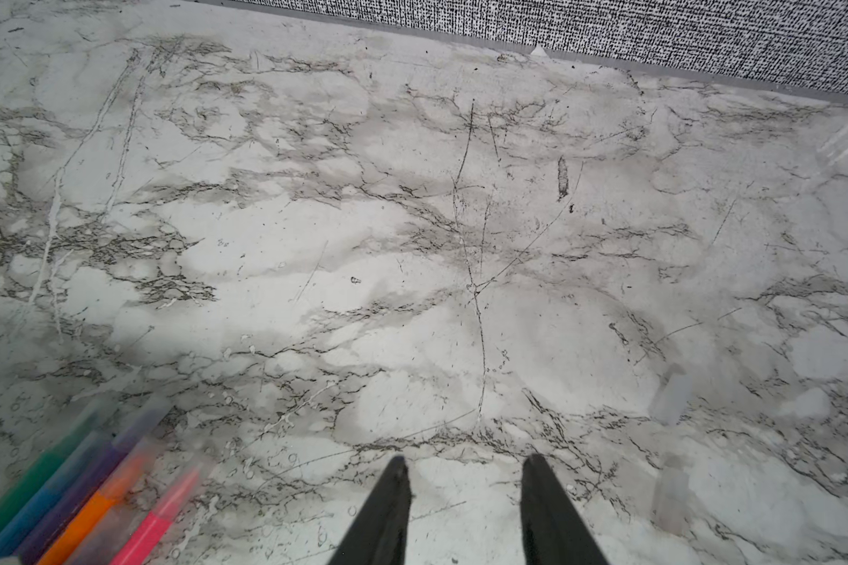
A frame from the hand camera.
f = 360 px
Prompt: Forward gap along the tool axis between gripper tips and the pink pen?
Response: 6.0 cm

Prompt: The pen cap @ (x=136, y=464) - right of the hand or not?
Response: no

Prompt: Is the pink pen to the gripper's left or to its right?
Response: left

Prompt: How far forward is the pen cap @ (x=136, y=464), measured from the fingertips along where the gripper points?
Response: 9.4 cm

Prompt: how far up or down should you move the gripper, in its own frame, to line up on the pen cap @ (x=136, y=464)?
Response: down by 11.9 cm

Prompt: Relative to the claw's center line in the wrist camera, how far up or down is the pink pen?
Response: down by 15.5 cm

